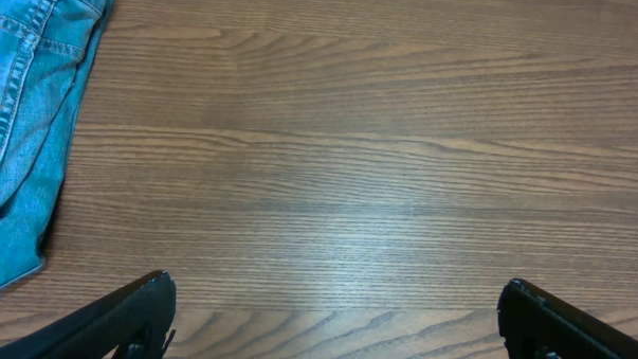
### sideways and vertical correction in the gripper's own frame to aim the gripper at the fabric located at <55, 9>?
left 24.8 centimeters and up 6.7 centimeters

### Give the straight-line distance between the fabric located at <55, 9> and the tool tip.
36.3 centimeters

